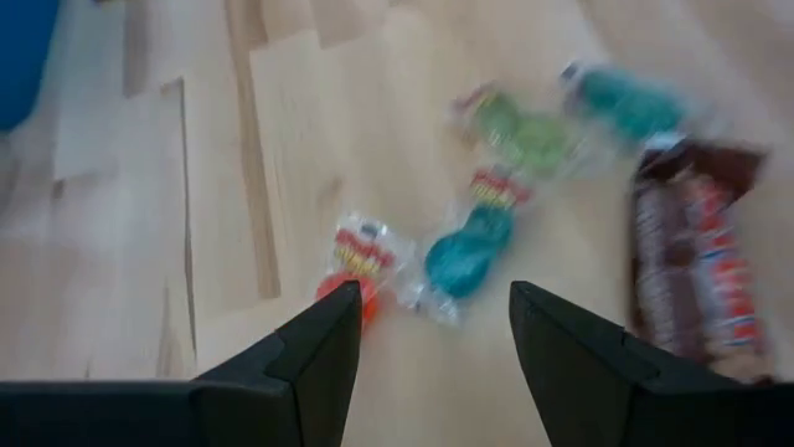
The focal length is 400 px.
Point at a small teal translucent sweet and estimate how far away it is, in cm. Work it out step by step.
Location: (459, 260)
Edge pixels: (440, 290), (494, 207)
Span in the image = sqrt((494 - 440)^2 + (290 - 207)^2) = 99 px
Real span: about 4.0 cm
Depth = focal length * real span / span in the image = 400 * 4.0 / 99 = 16.2 cm
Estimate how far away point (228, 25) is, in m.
0.256
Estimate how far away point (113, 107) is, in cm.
24.9
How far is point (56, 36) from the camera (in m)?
0.289
